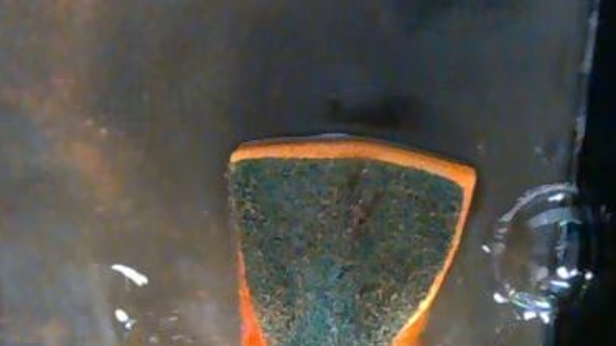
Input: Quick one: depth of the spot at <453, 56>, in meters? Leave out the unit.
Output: 0.132
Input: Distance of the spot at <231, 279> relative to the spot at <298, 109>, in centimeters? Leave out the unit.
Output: 4.8
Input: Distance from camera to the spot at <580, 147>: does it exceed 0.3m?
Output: No.
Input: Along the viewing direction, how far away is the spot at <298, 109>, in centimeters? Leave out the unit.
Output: 13.6
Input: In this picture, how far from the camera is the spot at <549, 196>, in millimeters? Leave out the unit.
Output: 130
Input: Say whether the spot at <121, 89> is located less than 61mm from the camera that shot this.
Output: No.
